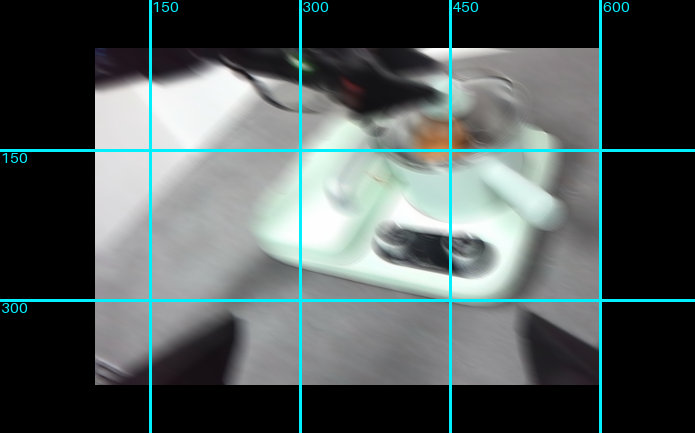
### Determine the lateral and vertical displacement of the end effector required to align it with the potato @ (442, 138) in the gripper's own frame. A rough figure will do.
right 7 centimetres and up 0 centimetres

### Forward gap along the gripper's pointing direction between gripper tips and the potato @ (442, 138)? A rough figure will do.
35 centimetres

